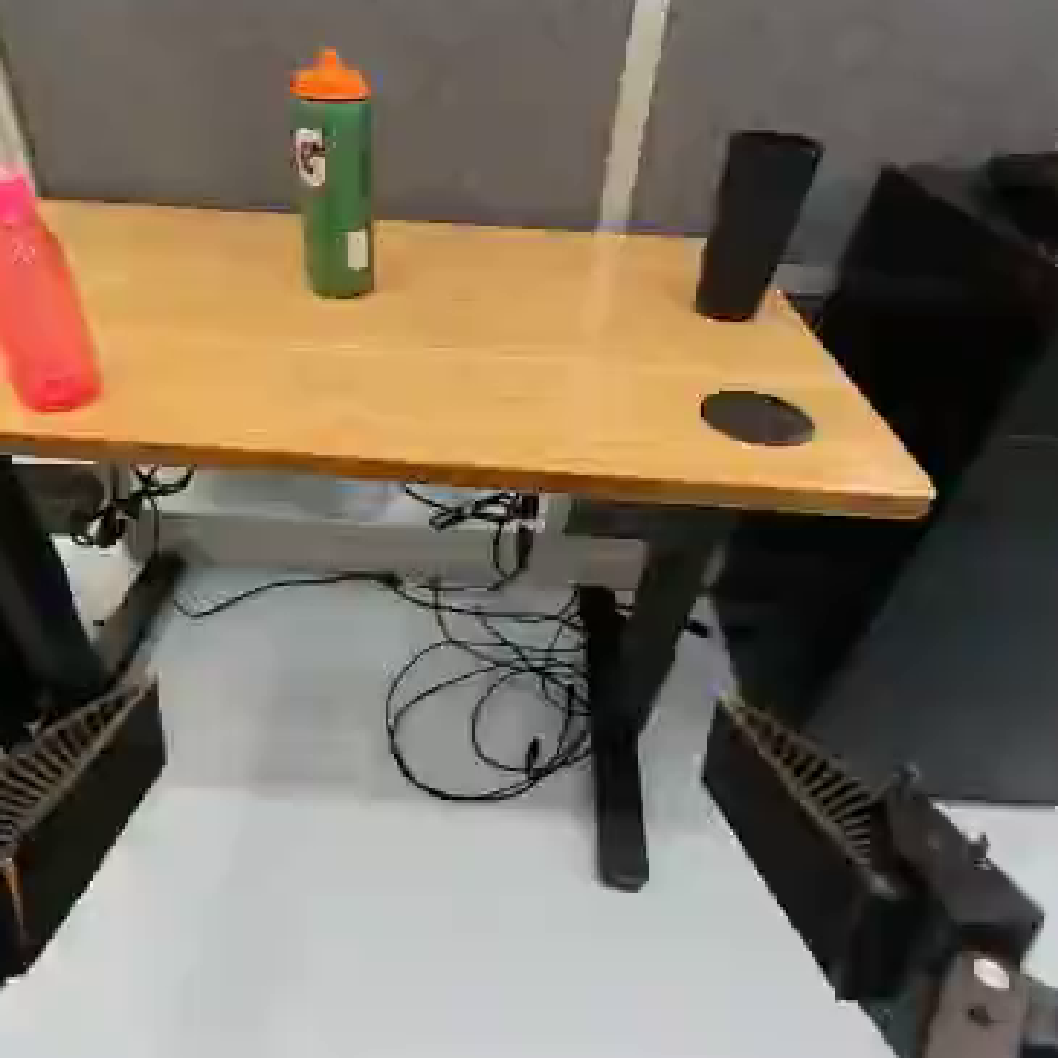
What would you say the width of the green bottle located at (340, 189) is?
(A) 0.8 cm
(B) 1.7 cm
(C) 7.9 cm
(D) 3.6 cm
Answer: C
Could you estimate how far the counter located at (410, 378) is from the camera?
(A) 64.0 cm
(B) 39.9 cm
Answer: A
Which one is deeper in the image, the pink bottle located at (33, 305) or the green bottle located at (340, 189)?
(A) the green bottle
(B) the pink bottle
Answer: A
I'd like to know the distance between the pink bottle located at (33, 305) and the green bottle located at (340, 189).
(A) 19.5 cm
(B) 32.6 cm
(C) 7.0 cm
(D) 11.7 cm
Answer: B
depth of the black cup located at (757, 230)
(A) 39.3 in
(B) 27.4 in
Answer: B
